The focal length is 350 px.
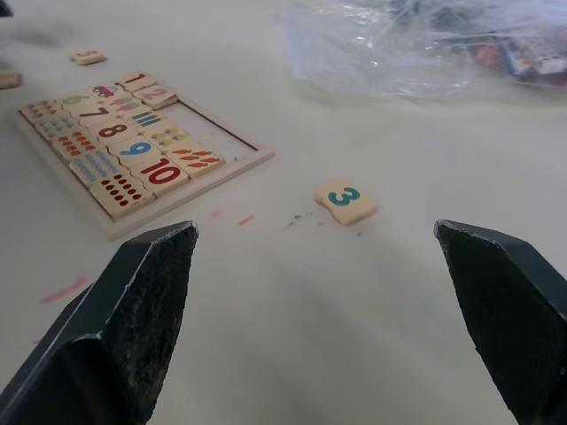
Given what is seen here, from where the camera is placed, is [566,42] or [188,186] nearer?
[188,186]

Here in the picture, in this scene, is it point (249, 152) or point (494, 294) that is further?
point (249, 152)

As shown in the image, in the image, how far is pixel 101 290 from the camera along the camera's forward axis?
0.062 meters

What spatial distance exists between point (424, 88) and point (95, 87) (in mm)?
320

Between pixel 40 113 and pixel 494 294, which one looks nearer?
pixel 494 294

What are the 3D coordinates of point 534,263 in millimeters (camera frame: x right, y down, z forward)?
(50, 10, 68)

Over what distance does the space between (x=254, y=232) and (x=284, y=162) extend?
0.238ft

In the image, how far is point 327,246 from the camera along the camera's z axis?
0.196 metres

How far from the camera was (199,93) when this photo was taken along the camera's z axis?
33.6cm

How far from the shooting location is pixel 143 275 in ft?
0.220

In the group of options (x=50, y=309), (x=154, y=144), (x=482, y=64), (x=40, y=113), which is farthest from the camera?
(x=482, y=64)

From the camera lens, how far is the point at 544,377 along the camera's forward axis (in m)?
0.061

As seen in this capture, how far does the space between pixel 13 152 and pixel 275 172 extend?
0.198m

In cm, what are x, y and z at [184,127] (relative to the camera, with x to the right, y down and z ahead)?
(-8.0, -6.9, 28.7)

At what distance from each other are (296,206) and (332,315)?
0.078 metres

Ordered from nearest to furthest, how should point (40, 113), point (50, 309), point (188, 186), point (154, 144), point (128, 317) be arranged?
point (128, 317)
point (50, 309)
point (188, 186)
point (154, 144)
point (40, 113)

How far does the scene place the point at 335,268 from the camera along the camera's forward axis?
0.185 meters

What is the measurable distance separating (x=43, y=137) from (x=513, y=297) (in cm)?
31.7

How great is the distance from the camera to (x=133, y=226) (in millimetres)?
204

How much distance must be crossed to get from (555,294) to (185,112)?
0.299 m

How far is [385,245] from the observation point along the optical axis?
197 millimetres

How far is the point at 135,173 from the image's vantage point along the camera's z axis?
0.770ft

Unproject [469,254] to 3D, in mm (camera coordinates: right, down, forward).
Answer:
(46, 11, 85)
